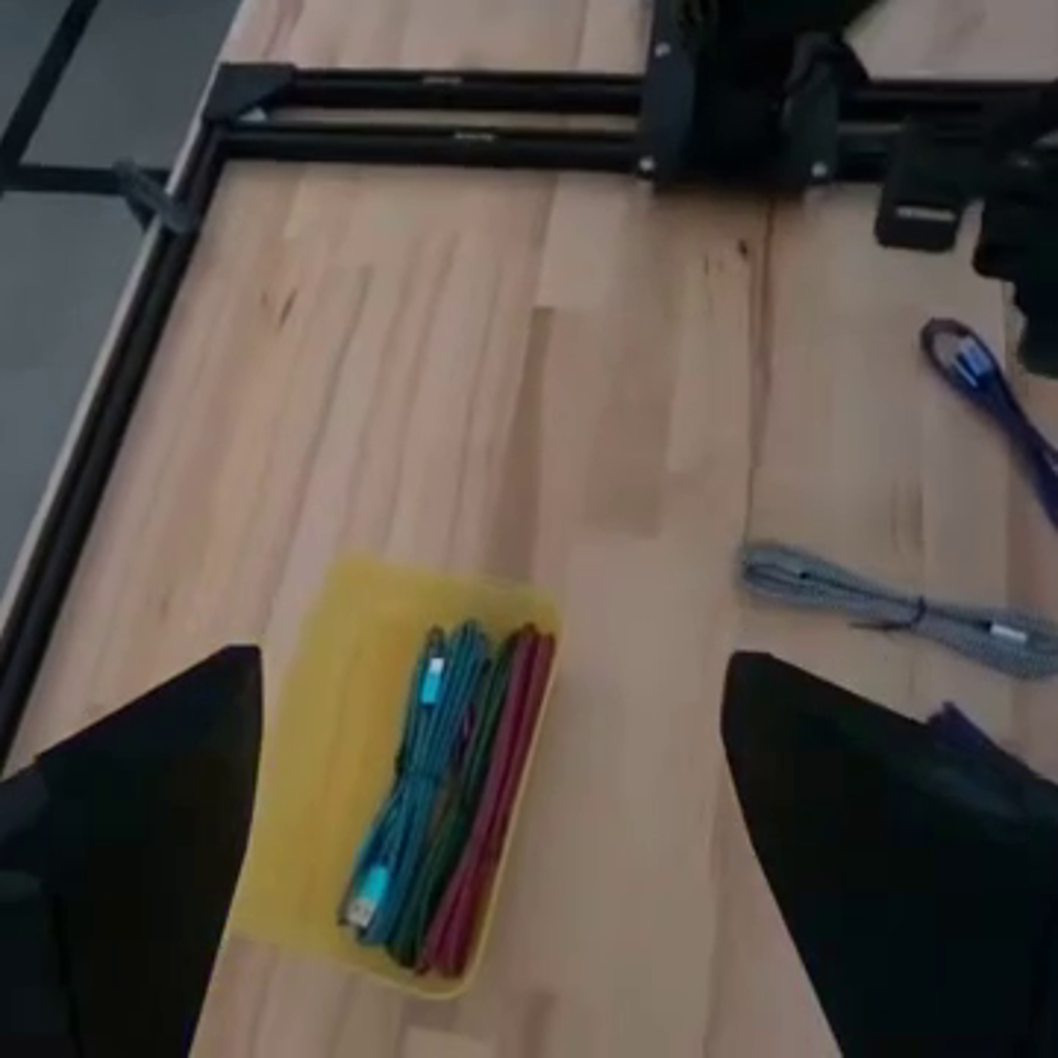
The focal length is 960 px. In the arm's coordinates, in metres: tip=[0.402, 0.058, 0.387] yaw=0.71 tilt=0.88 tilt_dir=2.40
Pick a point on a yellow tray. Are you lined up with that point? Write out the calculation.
Yellow tray: at (330, 747)
Going straight down, the gripper lands at: (576, 989)
Error right in the image ~ -0.122 m
Error up in the image ~ 0.119 m
Image right, in the arm's axes = (cos(yaw), sin(yaw)) = (cos(0.71), sin(0.71)) = (0.758, 0.652)
Image up, in the arm's axes = (-sin(yaw), cos(yaw)) = (-0.652, 0.758)
Move = error right * image right + error up * image up = -0.122 * (0.758, 0.652) + 0.119 * (-0.652, 0.758) = (-0.170, 0.011) m
New position = tip + move = (0.402, 0.058) + (-0.170, 0.011) = (0.232, 0.069) m
Length of the move = sqrt((-0.170)**2 + 0.011**2) = 0.170 m
Lined up (within 0.02 m)? 0.170 >= 0.02, so no
